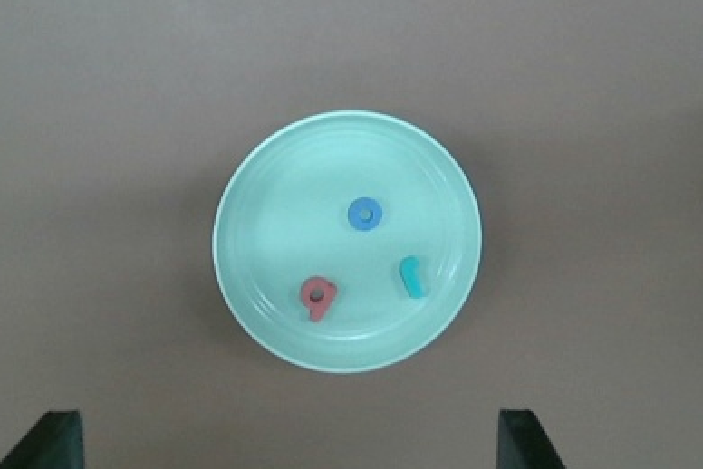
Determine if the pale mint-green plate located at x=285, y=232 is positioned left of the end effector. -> yes
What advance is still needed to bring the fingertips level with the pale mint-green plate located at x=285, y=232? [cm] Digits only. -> 36
